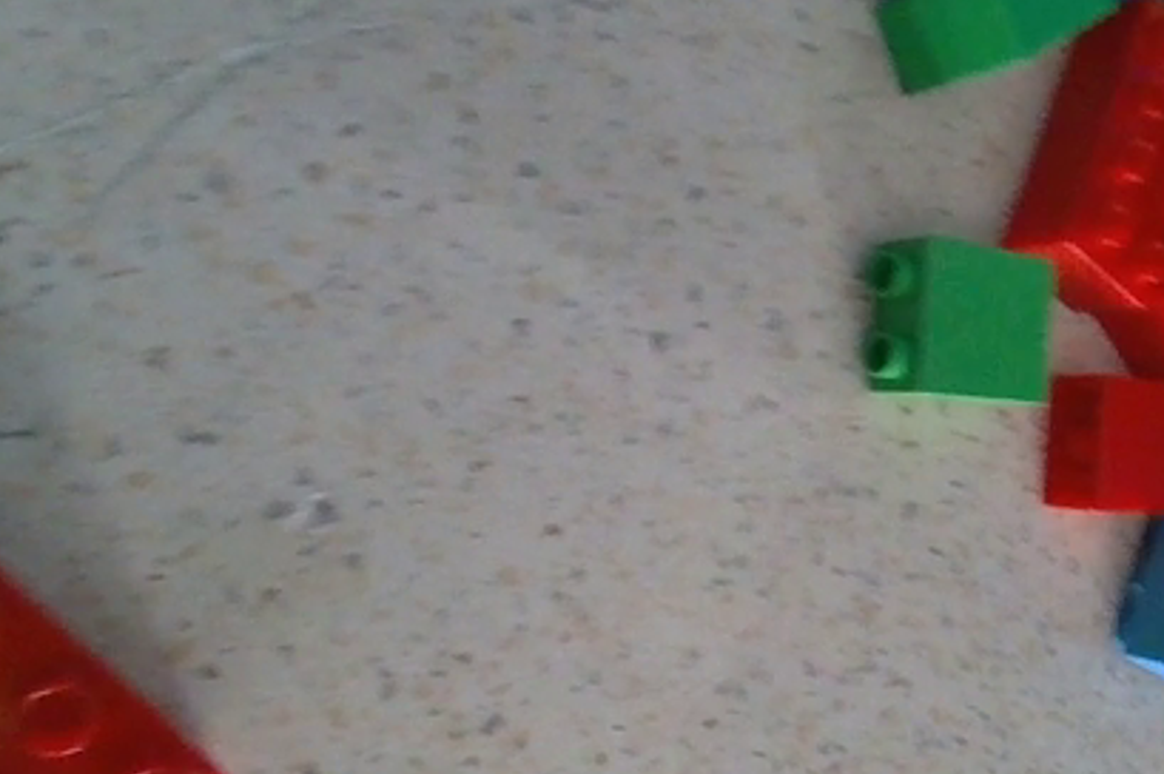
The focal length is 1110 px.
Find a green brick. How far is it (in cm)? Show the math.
Position in the image: (960, 320)
Edges: (949, 392), (961, 242)
Apparent size = √((961 − 949)² + (392 − 242)²) = 150 px
Physical size ≈ 3.0 cm
Depth = focal length × physical size / apparent size = 1110 × 3.0 / 150 = 22.2 cm
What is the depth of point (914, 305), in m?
0.220
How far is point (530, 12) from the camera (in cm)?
18.6
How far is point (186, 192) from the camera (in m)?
0.160
